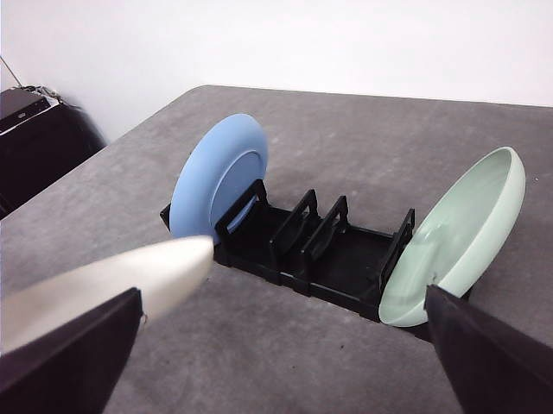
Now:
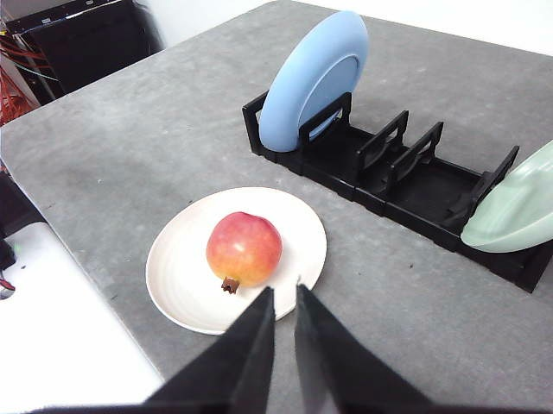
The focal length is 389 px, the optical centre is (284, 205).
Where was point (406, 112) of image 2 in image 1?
[312, 190]
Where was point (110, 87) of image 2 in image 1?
[39, 206]
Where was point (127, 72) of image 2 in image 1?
[56, 187]
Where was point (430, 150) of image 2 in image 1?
[342, 220]
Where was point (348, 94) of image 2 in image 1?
[259, 181]
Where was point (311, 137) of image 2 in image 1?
[231, 229]
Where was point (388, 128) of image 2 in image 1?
[298, 208]
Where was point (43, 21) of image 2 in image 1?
out of view
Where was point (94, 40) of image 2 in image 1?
[32, 150]
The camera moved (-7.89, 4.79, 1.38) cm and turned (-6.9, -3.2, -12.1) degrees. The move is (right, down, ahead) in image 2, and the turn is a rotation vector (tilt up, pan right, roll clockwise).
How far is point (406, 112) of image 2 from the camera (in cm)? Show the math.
In image 1: (312, 190)
Lens distortion: small
Corrected for the turn = (312, 190) rotated by (6.9, 3.2, 12.1) degrees = (342, 151)
Shift in x = 342 - 406 = -64 px
Pixels from centre = 342 - 284 = 58 px
Depth = (focal length * move right - pixels from centre * move ahead) / shift = (389 * (-7.89) - 58 * 1.38) / (-64) = (-3069.21 - 80.04) / (-64) = -3149.25 / (-64) = 49.2 cm
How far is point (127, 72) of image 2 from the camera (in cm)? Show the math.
In image 1: (56, 187)
Lens distortion: small
Corrected for the turn = (56, 187) rotated by (6.9, 3.2, 12.1) degrees = (94, 96)
Shift in x = 94 - 127 = -33 px
Pixels from centre = 94 - 284 = -190 px
Depth = (focal length * move right - pixels from centre * move ahead) / shift = (389 * (-7.89) - (-190) * 1.38) / (-33) = (-3069.21 - (-262.2)) / (-33) = -2807.01 / (-33) = 85.1 cm
